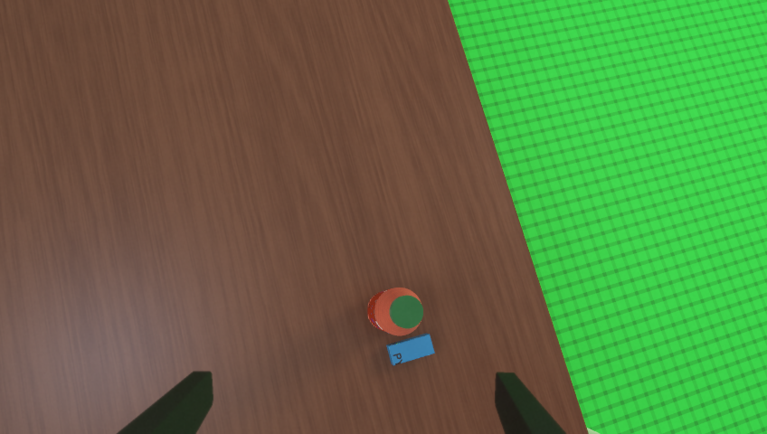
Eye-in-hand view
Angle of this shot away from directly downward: 13 deg
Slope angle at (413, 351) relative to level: 0 deg
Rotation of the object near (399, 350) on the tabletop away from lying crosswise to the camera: 15 deg
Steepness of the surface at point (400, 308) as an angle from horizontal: 0 deg
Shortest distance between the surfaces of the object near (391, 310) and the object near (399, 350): 15mm
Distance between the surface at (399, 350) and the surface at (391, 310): 143mm
